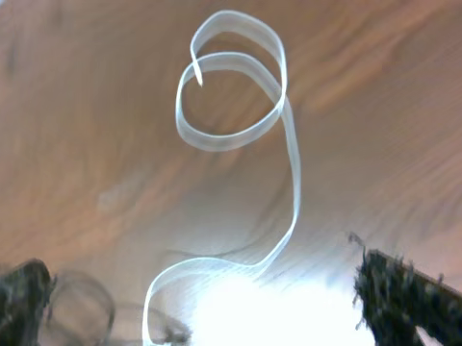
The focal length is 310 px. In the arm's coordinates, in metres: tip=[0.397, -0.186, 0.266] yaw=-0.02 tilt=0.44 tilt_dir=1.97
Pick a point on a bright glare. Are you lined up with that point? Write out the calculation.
Bright glare: pixel (249, 315)
Where the gripper would land: (240, 195)
Gap right in the picture ~ 0.013 m
Gap up in the picture ~ -0.146 m
Picture right, in the arm's axes = (cos(yaw), sin(yaw)) = (cos(-0.02), sin(-0.02)) = (1.000, -0.020)
Picture up, in the arm's axes = (-sin(yaw), cos(yaw)) = (0.020, 1.000)
Move = gap right * picture right + gap up * picture up = 0.013 * (1.000, -0.020) + (-0.146) * (0.020, 1.000) = (0.010, -0.146) m
Target = tip + move = (0.397, -0.186) + (0.010, -0.146) = (0.407, -0.332) m
Length of the move = sqrt(0.010**2 + (-0.146)**2) = 0.146 m
Lined up (within 0.02 m)? 0.146 >= 0.02, so no
